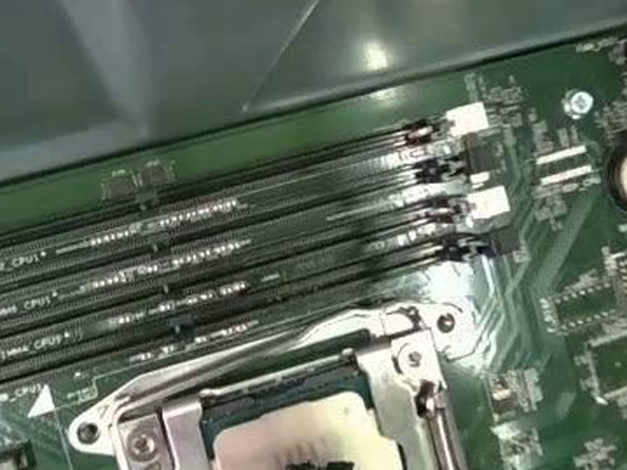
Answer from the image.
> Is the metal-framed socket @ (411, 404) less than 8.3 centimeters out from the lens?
No
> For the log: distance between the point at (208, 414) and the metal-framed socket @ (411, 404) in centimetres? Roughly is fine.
5
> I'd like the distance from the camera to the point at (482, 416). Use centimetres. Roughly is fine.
19
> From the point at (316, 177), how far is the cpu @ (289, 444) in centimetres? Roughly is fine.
7
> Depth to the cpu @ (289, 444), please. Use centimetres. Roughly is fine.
17
